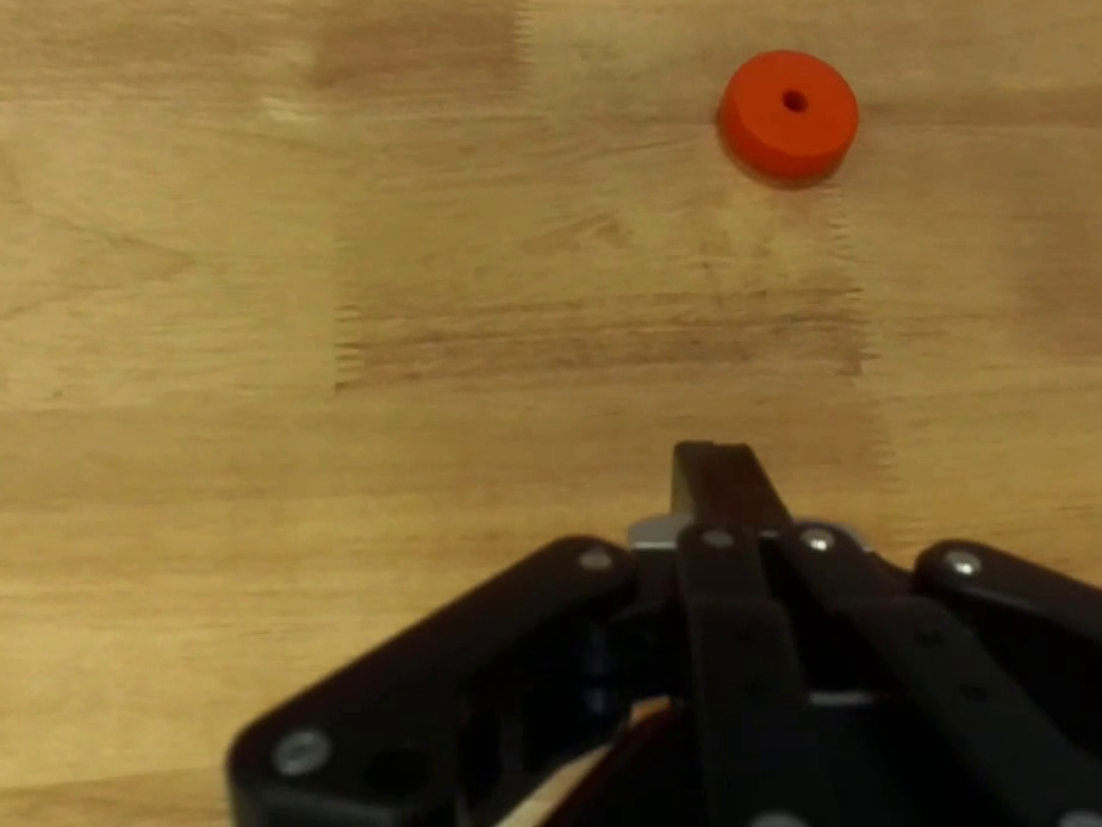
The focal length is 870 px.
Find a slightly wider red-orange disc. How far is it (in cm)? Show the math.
Position in the image: (786, 101)
Endpoints: (727, 85), (850, 146)
Apparent span = √((850 - 727)² + (146 - 85)²) = 137 px
Actual span ≈ 3.7 cm
Depth = focal length × actual span / apparent span = 870 × 3.7 / 137 = 23.5 cm
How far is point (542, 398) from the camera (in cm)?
20.7
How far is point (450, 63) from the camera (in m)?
0.24
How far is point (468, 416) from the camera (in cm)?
20.3
